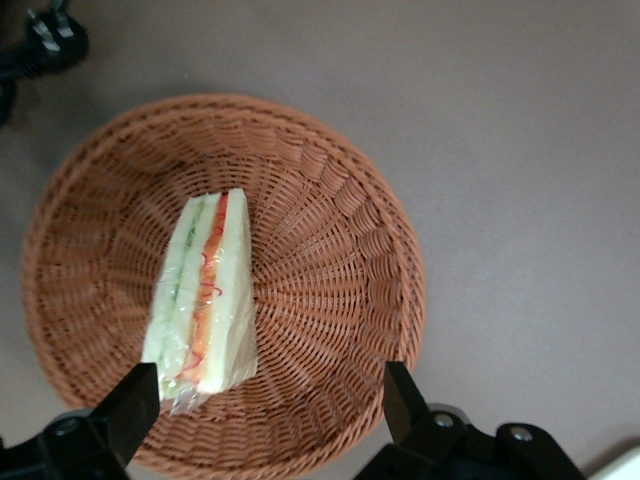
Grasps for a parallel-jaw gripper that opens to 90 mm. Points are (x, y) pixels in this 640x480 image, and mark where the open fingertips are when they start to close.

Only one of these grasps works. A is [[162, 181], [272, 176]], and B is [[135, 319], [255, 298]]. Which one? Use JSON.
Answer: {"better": "B", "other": "misses"}

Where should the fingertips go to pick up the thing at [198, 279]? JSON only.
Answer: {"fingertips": [[130, 314], [260, 317]]}

